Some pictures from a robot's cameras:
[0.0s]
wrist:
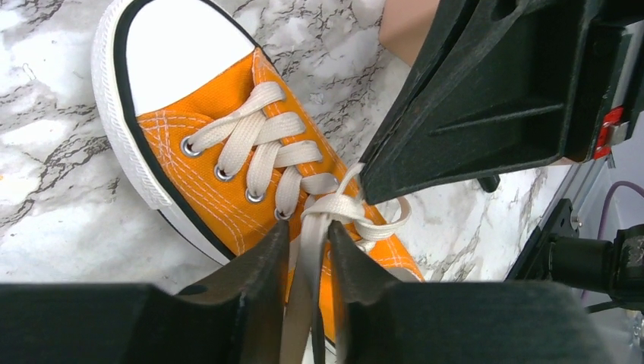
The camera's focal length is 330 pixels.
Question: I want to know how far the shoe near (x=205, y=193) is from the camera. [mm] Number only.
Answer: 143

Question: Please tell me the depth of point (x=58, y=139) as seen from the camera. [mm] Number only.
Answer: 142

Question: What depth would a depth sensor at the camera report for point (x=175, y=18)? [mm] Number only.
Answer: 131

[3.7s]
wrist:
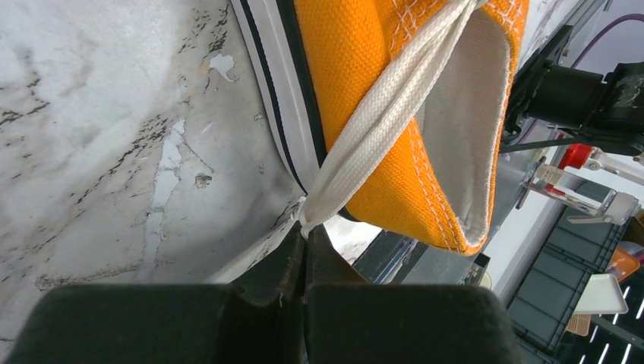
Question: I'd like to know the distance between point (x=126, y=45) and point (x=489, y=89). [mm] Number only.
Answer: 106

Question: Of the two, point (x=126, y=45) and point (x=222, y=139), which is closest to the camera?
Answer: point (x=126, y=45)

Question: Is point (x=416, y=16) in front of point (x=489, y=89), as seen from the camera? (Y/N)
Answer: Y

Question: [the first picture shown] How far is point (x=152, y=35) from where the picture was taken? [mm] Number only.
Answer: 128

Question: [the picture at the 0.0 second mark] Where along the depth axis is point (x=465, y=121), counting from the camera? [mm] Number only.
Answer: 125

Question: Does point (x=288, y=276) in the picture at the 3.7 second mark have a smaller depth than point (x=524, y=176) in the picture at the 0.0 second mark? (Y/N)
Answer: Y

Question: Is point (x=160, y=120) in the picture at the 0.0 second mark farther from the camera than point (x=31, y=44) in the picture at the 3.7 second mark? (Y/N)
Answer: Y

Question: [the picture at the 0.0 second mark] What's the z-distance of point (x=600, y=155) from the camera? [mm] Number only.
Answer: 126

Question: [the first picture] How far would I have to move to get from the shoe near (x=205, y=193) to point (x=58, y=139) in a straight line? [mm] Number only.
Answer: 68

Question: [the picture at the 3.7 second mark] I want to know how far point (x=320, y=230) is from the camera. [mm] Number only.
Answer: 128

